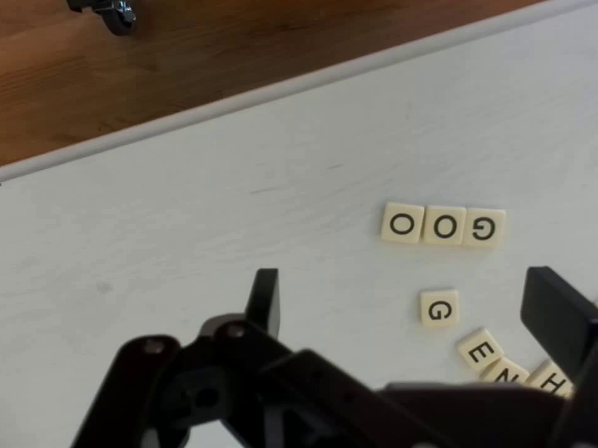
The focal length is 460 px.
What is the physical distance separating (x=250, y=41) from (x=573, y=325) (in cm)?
73.8

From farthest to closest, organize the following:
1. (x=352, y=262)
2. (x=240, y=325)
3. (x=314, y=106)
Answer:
(x=352, y=262)
(x=314, y=106)
(x=240, y=325)

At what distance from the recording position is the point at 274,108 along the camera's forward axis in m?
0.21

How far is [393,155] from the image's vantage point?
21.2cm

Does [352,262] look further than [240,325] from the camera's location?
Yes

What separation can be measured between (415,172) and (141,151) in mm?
130

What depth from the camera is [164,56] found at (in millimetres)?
781

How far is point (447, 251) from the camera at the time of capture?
22.4 centimetres

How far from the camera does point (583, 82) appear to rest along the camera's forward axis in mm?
197

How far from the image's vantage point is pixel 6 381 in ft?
0.86

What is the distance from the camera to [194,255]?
0.763ft

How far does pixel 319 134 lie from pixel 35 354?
19.6 centimetres

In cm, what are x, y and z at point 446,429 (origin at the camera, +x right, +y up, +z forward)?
(2.5, -3.5, 7.7)

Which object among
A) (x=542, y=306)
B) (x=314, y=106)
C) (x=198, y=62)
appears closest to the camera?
(x=542, y=306)

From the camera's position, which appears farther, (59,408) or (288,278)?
(59,408)

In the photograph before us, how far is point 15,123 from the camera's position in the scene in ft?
2.72

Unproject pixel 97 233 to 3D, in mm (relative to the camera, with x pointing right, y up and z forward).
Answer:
(-100, -5, 232)

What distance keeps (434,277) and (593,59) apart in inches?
4.75

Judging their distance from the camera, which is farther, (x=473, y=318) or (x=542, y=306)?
(x=473, y=318)

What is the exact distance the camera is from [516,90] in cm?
20.0

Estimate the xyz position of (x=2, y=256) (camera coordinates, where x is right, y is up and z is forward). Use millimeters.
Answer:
(-151, -17, 239)

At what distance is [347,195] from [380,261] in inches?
1.50
